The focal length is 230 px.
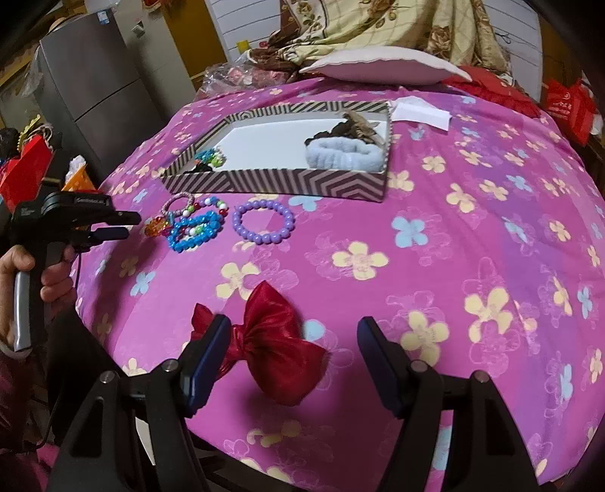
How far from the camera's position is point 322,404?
132mm

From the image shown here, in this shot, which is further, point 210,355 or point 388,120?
point 388,120

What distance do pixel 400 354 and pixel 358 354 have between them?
0.073m

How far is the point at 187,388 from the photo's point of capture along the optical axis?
0.219ft

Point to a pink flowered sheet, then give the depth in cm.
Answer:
[434, 235], 18.4 cm

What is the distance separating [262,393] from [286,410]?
2.2 centimetres

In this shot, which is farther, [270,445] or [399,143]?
[399,143]

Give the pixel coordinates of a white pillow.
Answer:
(382, 68)

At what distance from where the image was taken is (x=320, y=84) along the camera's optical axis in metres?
0.534

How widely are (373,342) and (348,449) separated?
88 millimetres

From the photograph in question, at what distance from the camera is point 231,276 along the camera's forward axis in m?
0.213

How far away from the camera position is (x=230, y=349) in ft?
0.504

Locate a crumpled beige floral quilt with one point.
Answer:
[378, 27]

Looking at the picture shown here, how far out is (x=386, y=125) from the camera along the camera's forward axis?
0.317 metres

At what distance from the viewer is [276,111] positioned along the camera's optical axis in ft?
1.269

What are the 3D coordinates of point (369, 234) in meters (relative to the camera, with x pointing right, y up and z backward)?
(0.071, 0.023, -0.204)

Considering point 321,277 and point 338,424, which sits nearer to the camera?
point 338,424

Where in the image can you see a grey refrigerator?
(94, 87)

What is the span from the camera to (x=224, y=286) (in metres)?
0.208

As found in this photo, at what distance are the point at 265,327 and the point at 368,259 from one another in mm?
102

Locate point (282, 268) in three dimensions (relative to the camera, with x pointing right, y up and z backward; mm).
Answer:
(-8, -9, -205)
